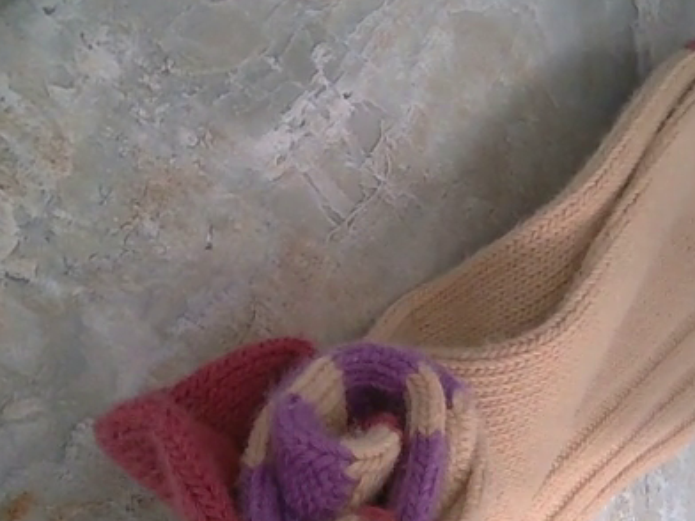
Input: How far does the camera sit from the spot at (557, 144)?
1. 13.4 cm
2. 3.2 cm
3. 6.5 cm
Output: 1.
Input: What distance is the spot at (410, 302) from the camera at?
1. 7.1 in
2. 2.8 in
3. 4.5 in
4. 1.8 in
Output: 3.
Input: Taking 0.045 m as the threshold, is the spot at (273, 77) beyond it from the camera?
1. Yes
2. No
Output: 1.
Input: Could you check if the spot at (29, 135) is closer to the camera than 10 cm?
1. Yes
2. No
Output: 1.
